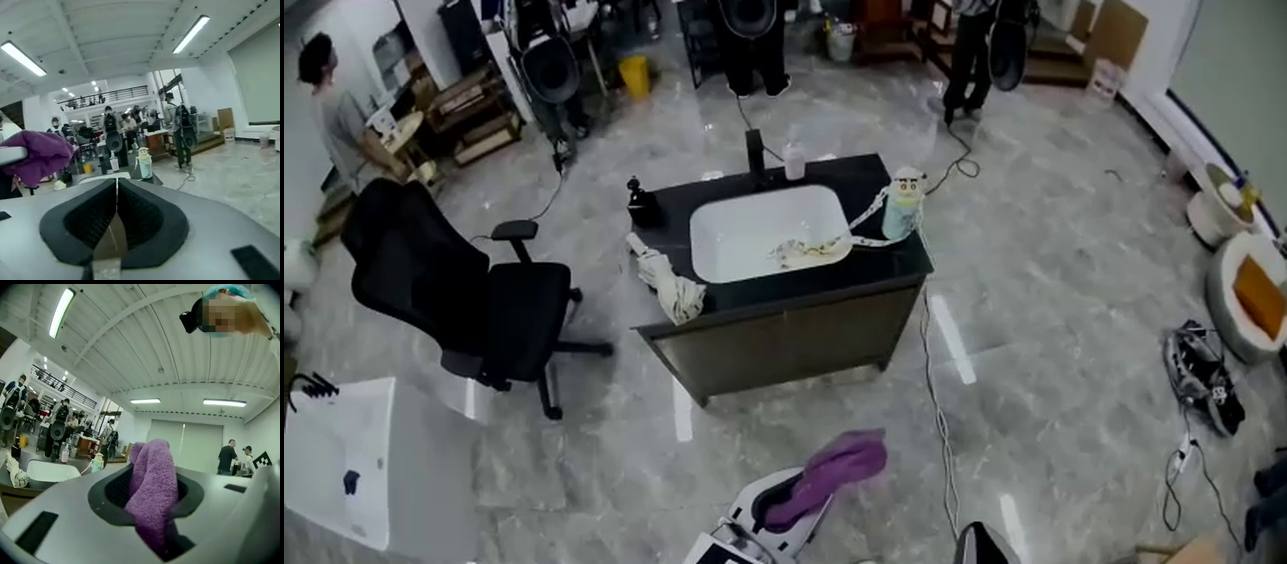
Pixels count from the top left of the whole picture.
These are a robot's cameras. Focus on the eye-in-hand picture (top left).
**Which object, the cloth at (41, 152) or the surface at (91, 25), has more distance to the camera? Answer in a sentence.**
Between the cloth at (41, 152) and the surface at (91, 25), the more distant from the lens is the surface at (91, 25).

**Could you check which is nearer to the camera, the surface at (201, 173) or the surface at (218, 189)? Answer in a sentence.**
Measured from the camera, the closer of the surface at (201, 173) and the surface at (218, 189) is the surface at (218, 189).

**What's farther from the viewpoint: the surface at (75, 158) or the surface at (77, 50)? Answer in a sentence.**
Between the surface at (75, 158) and the surface at (77, 50), the one lying at greater depth is the surface at (75, 158).

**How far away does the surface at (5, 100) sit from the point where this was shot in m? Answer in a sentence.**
Seen from the camera, the surface at (5, 100) lies at a depth of 2.31 metres.

